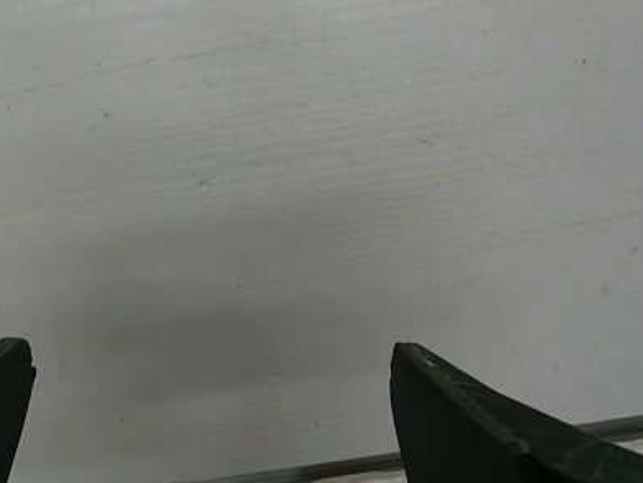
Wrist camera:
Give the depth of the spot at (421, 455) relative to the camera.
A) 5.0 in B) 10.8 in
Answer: A
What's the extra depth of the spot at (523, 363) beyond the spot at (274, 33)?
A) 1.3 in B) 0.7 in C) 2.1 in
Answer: C
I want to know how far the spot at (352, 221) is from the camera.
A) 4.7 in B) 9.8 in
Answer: B
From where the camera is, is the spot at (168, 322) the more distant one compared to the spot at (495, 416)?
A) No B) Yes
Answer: B
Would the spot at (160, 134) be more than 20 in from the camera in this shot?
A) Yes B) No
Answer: B
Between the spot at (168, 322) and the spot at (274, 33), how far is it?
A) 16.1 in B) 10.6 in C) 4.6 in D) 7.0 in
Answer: C
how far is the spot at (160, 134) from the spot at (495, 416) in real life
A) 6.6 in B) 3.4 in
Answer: A
